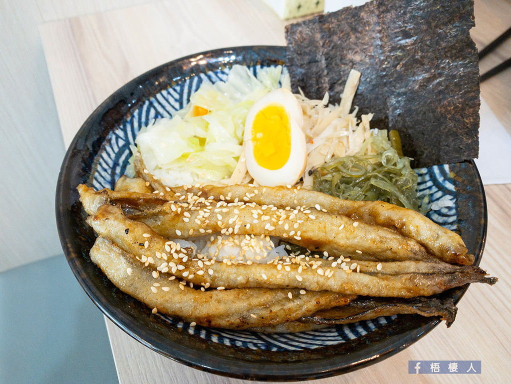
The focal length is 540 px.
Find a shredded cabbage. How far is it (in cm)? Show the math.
Location: (207, 131)
Endpoints: (128, 172), (280, 66)
Size in the image = sqrt((280 - 128)**2 + (172 - 66)**2) = 185 px
Physical size ~ 11.5 cm
Depth = focal length * physical size / size in the image = 540 * 11.5 / 185 = 33.6 cm
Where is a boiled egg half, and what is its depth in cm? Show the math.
Location: (275, 139)
Endpoints: (275, 185), (277, 89)
Size in the image = sqrt((277 - 275)**2 + (185 - 89)**2) = 96 px
Physical size ~ 5.7 cm
Depth = focal length * physical size / size in the image = 540 * 5.7 / 96 = 32.1 cm
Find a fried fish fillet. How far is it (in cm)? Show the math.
Location: (268, 272)
Endpoints: (87, 219), (494, 281)
Size in the image = sqrt((494 - 87)**2 + (281 - 219)**2) = 412 px
Physical size ~ 18.5 cm
Depth = focal length * physical size / size in the image = 540 * 18.5 / 412 = 24.2 cm
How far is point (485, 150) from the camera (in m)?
0.362
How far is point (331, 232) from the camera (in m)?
0.250
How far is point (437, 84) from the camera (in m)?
0.299
